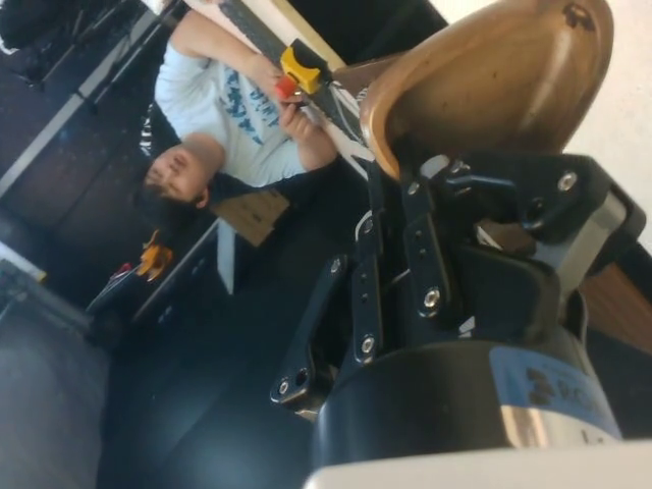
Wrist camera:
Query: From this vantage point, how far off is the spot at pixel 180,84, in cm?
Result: 174.3
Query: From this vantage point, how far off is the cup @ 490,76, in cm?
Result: 21.3
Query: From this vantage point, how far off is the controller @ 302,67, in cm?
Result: 119.6
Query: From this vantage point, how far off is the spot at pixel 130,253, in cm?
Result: 426.6
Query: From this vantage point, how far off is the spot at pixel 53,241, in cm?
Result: 413.2
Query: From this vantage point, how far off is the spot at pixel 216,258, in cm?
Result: 404.2
